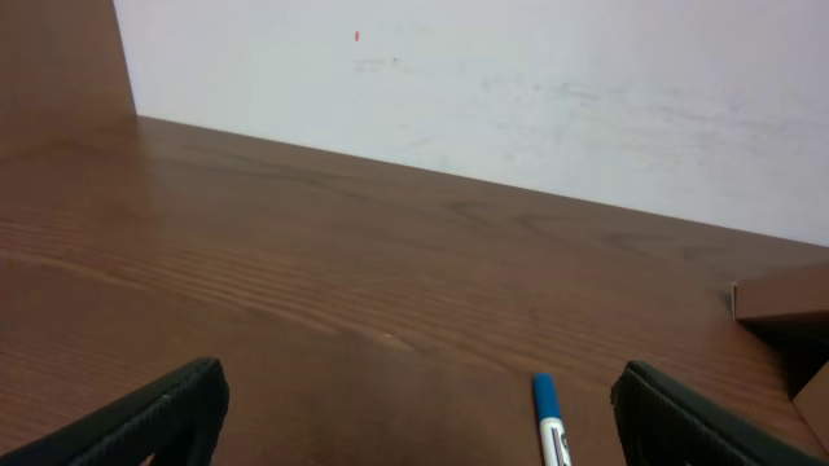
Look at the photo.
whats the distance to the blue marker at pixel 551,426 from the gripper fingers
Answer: About 209 millimeters.
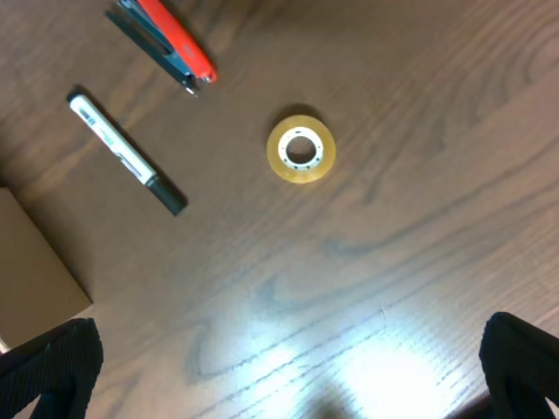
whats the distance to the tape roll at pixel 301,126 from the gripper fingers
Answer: About 234 millimeters.
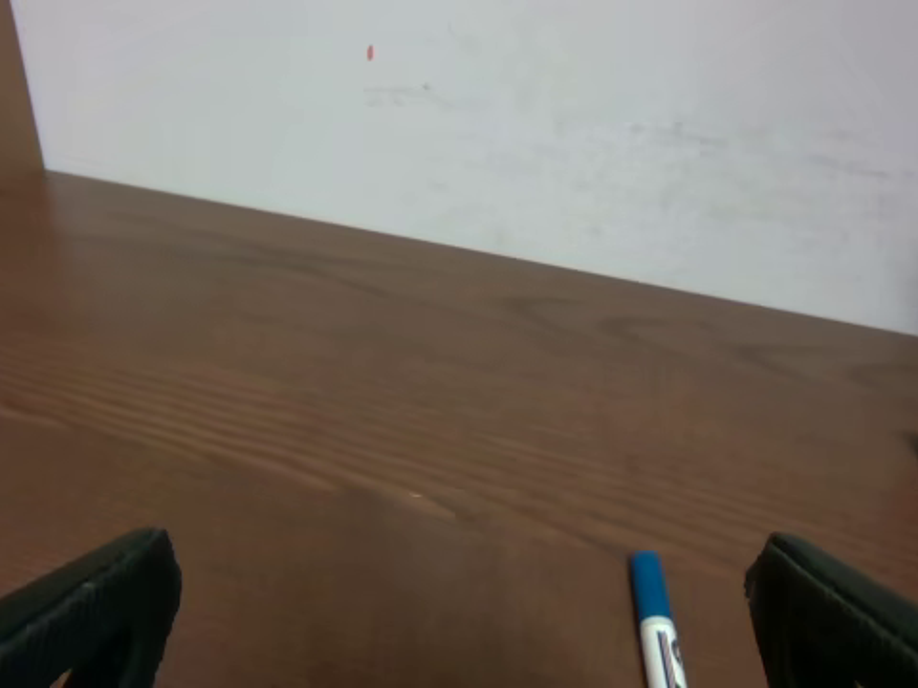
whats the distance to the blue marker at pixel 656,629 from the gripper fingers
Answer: About 208 millimeters.
